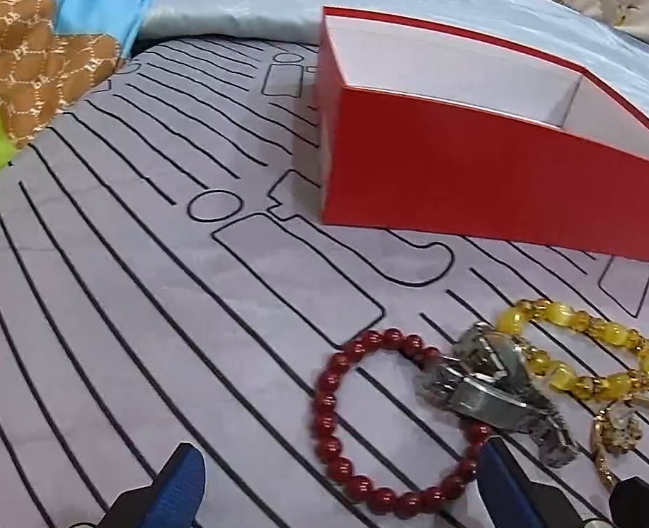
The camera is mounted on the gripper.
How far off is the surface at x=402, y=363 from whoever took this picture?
149 millimetres
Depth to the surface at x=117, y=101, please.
273 millimetres
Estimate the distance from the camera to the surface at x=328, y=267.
176 millimetres
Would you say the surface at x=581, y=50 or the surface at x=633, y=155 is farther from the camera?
the surface at x=581, y=50
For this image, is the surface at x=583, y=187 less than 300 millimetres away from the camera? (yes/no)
yes
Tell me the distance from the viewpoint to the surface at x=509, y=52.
300 millimetres
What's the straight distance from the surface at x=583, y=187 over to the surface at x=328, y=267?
126 millimetres
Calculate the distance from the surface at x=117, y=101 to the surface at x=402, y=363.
264 millimetres
